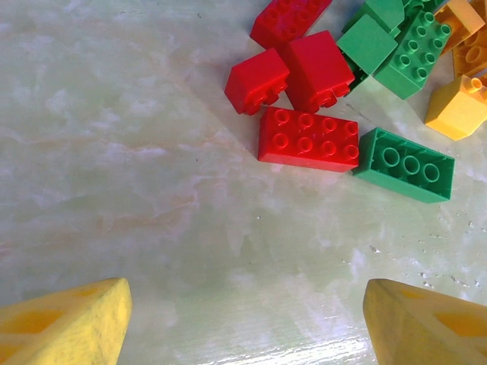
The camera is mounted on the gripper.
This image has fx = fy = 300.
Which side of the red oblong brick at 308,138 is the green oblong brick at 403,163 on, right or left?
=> right
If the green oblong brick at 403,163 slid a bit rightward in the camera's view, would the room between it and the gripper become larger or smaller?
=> larger
